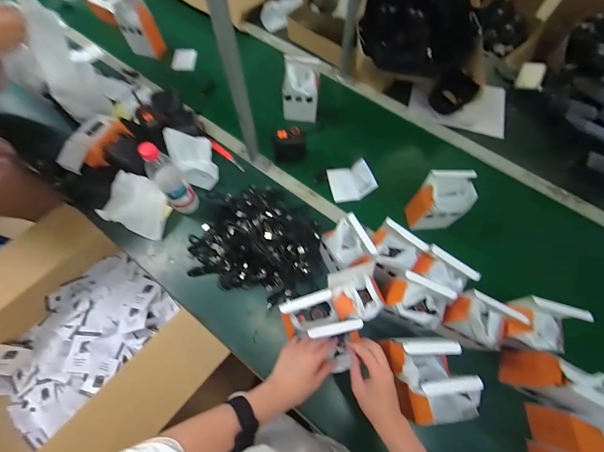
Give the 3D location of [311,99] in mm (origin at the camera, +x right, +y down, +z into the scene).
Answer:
(29, -365, 796)

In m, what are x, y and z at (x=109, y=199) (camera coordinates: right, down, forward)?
(-0.501, -0.069, 0.718)

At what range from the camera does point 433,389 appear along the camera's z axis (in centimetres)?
46.4

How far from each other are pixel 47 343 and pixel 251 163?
0.77 m

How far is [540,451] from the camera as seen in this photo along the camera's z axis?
53.5 centimetres

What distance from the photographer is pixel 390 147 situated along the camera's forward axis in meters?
1.00

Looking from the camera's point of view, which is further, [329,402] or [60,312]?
[60,312]

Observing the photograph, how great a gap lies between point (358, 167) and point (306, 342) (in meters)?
0.49

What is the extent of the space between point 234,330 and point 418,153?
2.540ft

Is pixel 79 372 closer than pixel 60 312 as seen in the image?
Yes

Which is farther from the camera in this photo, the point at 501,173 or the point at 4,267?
the point at 4,267

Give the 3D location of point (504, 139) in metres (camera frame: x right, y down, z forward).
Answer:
(0.608, -0.258, 0.826)

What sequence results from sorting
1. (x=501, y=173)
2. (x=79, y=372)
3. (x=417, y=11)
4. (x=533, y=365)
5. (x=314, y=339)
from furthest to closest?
(x=417, y=11)
(x=79, y=372)
(x=501, y=173)
(x=533, y=365)
(x=314, y=339)

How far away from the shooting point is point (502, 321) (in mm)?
520

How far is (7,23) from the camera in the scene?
47.2cm

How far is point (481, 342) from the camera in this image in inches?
20.91

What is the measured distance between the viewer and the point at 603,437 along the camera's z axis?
40.9cm

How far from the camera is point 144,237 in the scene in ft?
2.29

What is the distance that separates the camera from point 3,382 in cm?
77.3

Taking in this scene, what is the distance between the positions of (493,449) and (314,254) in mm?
521

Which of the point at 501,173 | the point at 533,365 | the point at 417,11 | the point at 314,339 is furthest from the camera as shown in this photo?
the point at 417,11

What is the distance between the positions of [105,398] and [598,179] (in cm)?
131.9

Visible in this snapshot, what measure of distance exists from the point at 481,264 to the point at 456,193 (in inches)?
6.49
